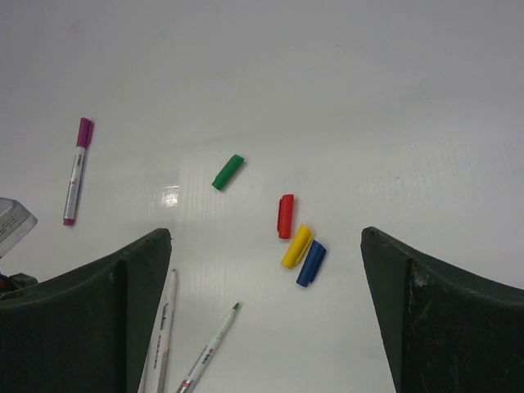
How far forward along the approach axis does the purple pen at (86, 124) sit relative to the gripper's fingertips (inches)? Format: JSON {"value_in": 9.9}
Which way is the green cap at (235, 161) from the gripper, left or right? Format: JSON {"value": "left"}
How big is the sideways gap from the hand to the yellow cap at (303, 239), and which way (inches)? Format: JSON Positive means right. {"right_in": 1.3}
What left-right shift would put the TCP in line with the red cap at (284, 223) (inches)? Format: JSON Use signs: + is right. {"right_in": 0.7}
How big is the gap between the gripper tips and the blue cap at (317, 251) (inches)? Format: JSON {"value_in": 5.8}
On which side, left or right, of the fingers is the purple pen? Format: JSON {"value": "left"}
